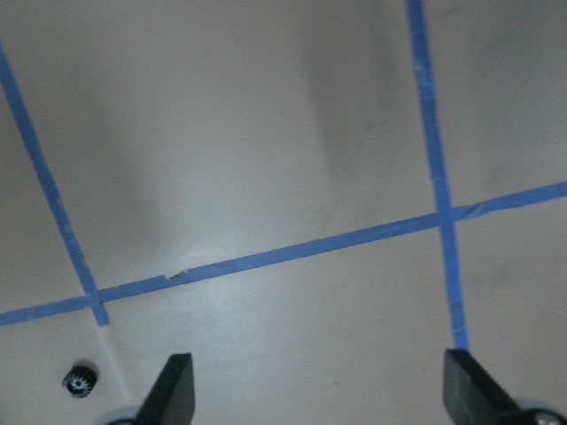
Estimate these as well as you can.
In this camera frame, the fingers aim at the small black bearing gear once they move down.
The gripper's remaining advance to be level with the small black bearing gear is fourteen centimetres.
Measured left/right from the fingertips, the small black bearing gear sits seventeen centimetres left.
